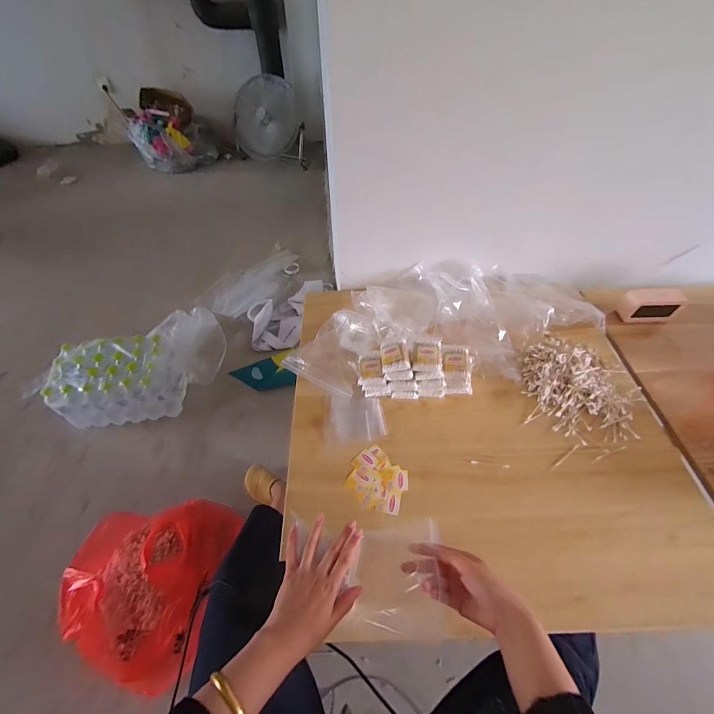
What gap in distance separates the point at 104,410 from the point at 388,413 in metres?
1.096

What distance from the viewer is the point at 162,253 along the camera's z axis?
6.068 ft

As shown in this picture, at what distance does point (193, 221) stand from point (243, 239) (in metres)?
0.322

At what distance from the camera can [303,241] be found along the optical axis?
2.005m

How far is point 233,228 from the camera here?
6.851 ft

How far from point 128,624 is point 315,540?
0.692 metres

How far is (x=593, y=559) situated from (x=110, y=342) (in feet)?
5.112

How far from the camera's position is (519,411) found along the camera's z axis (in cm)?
71.5

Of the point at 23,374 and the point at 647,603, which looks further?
the point at 23,374

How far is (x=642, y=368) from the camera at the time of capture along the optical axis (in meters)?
0.801

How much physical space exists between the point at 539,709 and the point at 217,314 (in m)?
1.695

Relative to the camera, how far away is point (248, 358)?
4.844ft

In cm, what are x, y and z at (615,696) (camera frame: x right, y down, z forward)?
(65.3, 85.8, 82.7)

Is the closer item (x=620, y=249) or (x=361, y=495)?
(x=361, y=495)

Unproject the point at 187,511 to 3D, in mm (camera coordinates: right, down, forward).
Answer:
(-494, 448, 952)

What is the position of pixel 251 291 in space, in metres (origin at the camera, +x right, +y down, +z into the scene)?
(-0.568, -0.355, 1.765)

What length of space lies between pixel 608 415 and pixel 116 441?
158.3cm

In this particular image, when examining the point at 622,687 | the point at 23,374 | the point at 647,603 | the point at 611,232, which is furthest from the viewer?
the point at 23,374

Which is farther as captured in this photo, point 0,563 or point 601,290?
point 0,563

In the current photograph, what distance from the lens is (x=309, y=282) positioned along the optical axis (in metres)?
1.742

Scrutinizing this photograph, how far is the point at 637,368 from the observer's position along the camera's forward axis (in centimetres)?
80.1

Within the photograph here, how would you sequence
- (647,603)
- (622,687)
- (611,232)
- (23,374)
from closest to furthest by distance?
(647,603)
(622,687)
(611,232)
(23,374)

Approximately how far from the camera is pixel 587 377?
711 millimetres
